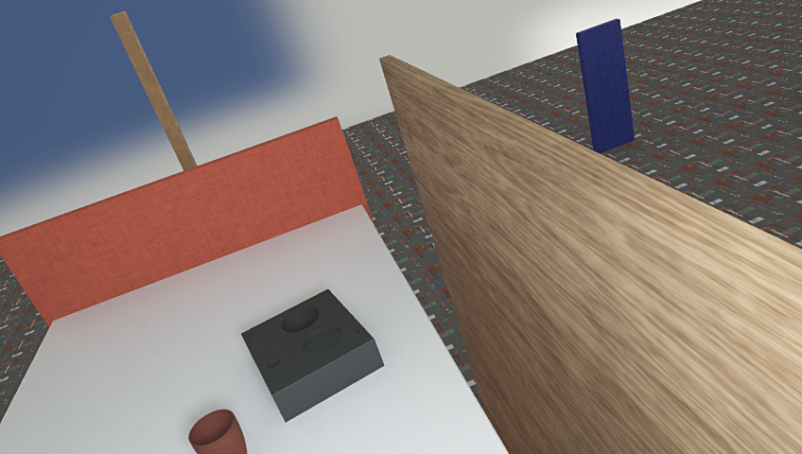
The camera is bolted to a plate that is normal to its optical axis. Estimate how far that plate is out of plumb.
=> ~25 degrees
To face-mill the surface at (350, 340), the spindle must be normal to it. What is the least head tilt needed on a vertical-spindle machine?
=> ~0 degrees
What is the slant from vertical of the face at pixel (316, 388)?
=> ~0 degrees
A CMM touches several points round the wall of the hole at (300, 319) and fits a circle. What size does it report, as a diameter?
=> ~5.0 centimetres
